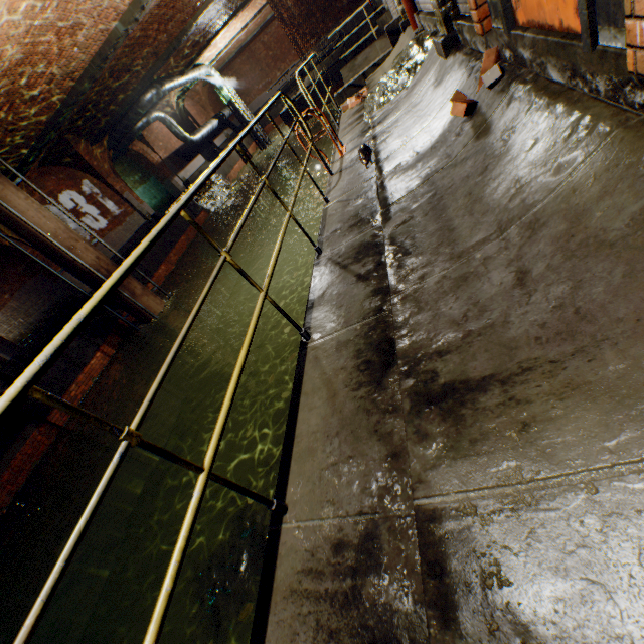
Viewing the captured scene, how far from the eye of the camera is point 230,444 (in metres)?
10.7

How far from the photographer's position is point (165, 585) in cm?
113

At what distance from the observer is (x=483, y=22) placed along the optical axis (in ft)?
8.64

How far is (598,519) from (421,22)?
7.77m

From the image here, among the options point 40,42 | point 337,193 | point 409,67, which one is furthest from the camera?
point 40,42

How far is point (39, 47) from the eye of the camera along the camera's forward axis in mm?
6922

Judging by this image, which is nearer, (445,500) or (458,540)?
(458,540)

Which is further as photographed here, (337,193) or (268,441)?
(268,441)

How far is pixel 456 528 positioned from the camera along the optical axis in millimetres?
1125

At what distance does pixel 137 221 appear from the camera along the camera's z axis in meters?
16.6

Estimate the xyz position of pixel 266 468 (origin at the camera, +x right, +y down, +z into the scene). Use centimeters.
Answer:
(-162, 426, 936)

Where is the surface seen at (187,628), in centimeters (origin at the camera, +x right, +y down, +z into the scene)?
(-309, 705, 741)

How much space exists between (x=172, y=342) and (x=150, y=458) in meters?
3.90

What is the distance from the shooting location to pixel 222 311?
16172 mm

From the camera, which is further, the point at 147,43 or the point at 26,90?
the point at 147,43

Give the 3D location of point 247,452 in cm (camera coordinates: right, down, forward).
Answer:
(-236, 411, 1016)

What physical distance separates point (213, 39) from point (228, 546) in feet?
68.6

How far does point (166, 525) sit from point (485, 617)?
11.1m

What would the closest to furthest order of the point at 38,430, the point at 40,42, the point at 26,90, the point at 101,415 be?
the point at 40,42 → the point at 26,90 → the point at 38,430 → the point at 101,415

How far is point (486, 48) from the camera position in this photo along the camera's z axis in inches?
117

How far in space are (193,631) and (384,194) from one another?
9.85m

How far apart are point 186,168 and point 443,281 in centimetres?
2418

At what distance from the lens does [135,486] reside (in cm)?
1021
